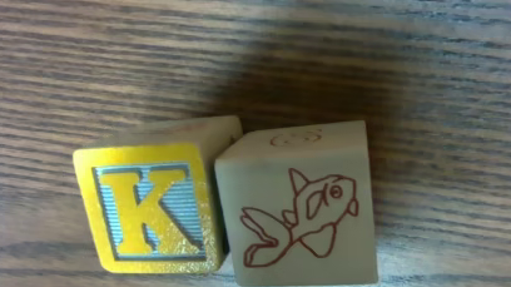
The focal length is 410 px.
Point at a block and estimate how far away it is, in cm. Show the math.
Location: (292, 171)
Edges: (225, 214), (370, 201)
Size in the image = √((370 − 225)² + (214 − 201)²) = 146 px
True size ≈ 2.9 cm
Distance = focal length × true size ÷ size in the image = 410 × 2.9 ÷ 146 = 8.1 cm
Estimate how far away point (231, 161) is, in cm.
8.1
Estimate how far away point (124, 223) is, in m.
0.088
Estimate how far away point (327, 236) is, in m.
0.082
